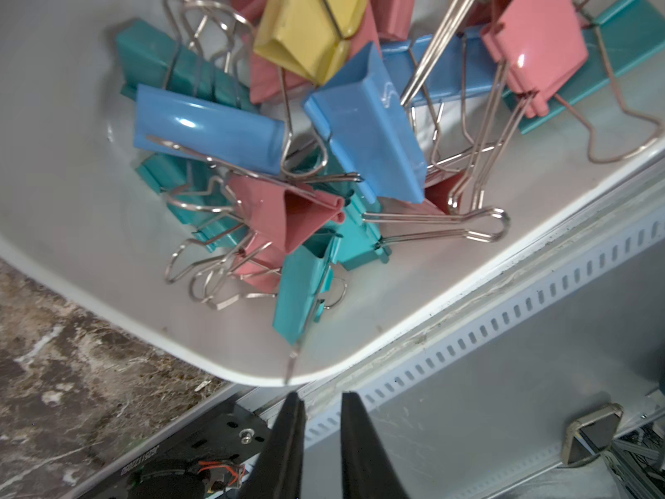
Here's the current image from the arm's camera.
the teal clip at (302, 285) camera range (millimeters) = 129
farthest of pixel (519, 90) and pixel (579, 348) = pixel (579, 348)
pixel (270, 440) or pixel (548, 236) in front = pixel (270, 440)
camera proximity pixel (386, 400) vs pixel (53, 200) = pixel (53, 200)
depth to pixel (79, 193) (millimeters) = 100
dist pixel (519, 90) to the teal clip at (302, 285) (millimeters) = 118
